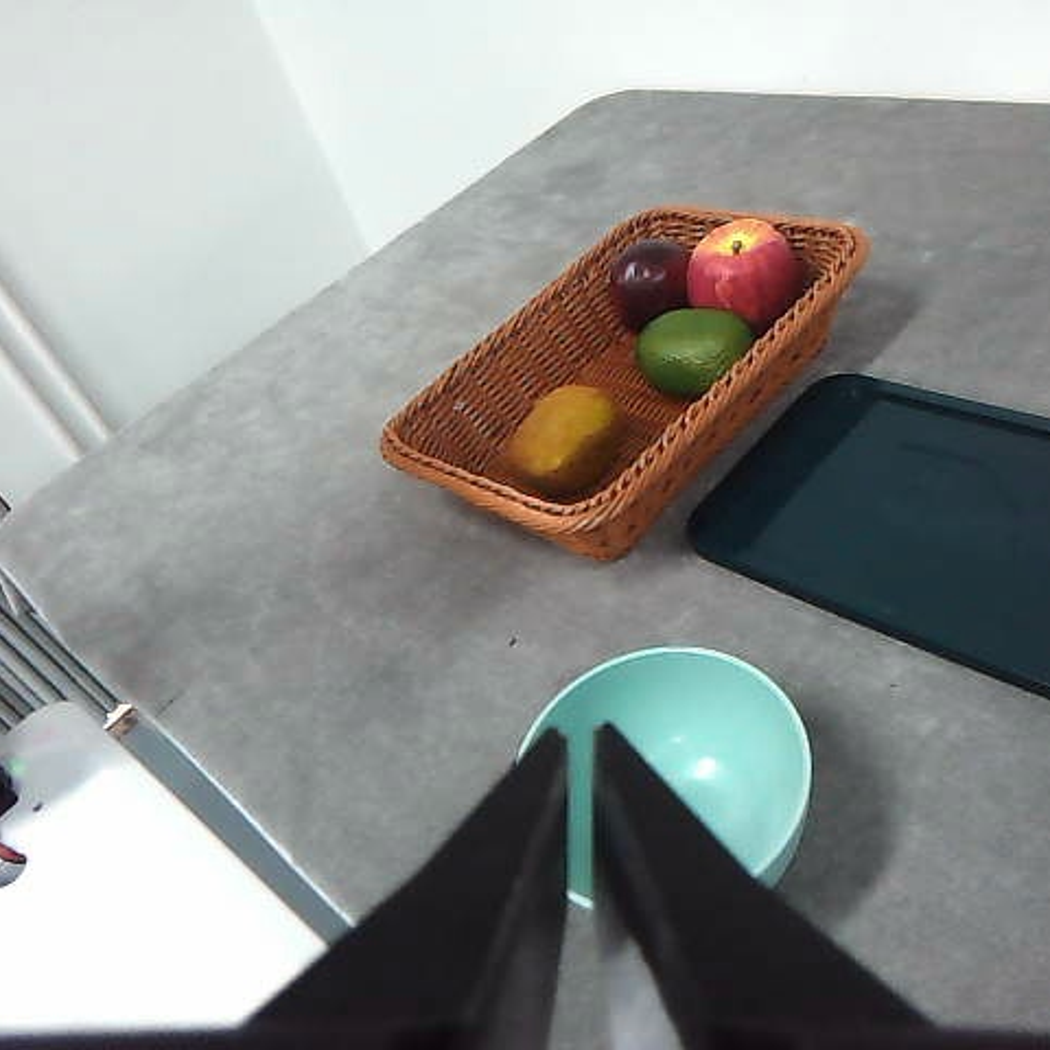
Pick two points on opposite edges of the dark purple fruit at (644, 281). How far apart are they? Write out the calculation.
Actual size ≈ 5.6 cm
Endpoints: (613, 299), (688, 258)
Size in pixels = √((688 - 613)² + (299 - 258)²) = 85 px
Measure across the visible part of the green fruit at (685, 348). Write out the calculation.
Actual size ≈ 6.1 cm
Endpoints: (650, 383), (723, 311)
Size in pixels = √((723 - 650)² + (383 - 311)²) = 103 px
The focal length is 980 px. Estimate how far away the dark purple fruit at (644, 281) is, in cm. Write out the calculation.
Depth = focal length × actual size / size in pixels = 980 × 5.6 / 85 = 64.6 cm
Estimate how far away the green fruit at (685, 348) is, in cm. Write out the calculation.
Depth = focal length × actual size / size in pixels = 980 × 6.1 / 103 = 58.0 cm
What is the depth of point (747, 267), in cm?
59.9
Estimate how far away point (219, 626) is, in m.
0.62
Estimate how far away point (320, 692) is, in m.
0.55
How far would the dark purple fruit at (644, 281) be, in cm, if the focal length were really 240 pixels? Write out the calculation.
Depth = focal length × actual size / size in pixels = 240 × 5.6 / 85 = 15.8 cm
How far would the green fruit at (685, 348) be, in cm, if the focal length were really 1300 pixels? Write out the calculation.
Depth = focal length × actual size / size in pixels = 1300 × 6.1 / 103 = 77.0 cm
